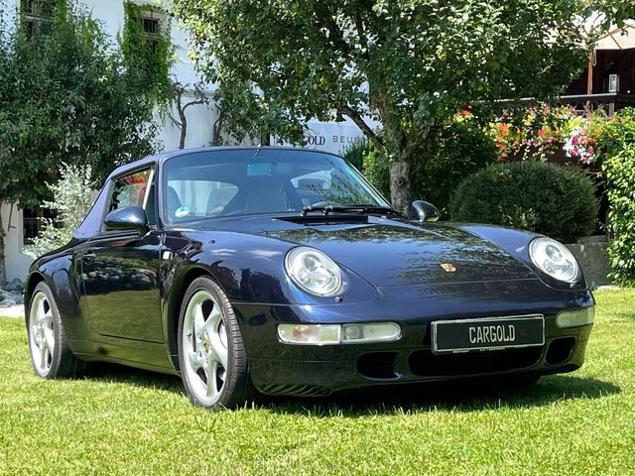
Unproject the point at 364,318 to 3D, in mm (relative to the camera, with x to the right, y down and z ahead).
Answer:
(199, 341, 4363)

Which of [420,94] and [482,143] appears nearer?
[420,94]

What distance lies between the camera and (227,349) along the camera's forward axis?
4.68 m

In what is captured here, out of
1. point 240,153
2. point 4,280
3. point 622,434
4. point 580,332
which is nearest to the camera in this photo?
point 622,434

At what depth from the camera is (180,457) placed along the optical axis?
377 centimetres

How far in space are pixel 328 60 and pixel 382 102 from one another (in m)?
0.96

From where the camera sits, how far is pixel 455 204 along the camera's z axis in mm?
13539

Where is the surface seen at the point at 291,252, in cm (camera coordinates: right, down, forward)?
(-12, 6, 457)

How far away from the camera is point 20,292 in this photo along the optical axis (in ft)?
55.8

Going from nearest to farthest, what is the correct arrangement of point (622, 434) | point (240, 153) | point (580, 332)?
1. point (622, 434)
2. point (580, 332)
3. point (240, 153)

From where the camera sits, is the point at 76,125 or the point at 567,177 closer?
the point at 567,177

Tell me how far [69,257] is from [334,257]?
241 cm

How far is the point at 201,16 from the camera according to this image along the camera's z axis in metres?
13.2

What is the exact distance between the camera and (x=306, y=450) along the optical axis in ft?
12.4

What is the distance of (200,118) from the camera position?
64.9 ft

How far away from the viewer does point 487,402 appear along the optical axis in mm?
4824

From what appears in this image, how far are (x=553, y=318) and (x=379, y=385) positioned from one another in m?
0.87

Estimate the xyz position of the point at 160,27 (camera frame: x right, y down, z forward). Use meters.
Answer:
(-2.96, -3.96, 19.45)

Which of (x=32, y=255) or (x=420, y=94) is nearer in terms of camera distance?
(x=420, y=94)

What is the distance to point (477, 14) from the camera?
11.0m

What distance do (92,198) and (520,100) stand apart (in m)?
8.04

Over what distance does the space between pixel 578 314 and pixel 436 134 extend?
28.6 feet

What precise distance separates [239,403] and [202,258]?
70cm
